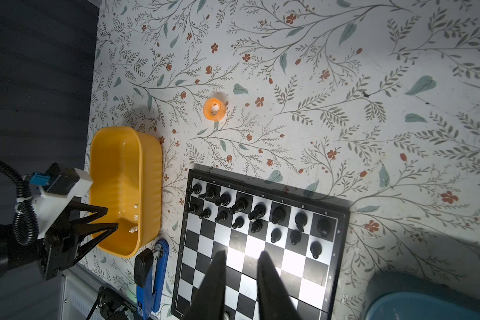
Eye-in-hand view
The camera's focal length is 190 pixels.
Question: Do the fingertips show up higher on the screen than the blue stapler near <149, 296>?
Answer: yes

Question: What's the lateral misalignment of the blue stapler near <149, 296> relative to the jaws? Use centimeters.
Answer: 19.1 cm to the left

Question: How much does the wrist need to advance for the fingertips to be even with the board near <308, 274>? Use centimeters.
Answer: approximately 11.0 cm

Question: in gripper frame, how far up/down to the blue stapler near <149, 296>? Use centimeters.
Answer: 33.4 cm down

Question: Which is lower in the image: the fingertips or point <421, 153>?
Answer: the fingertips

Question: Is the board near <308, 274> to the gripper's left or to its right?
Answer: right

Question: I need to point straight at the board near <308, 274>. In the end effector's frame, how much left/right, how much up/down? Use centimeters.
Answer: 10.0 cm to the right, 18.5 cm down

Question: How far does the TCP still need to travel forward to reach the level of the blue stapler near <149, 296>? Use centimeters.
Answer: approximately 16.4 cm

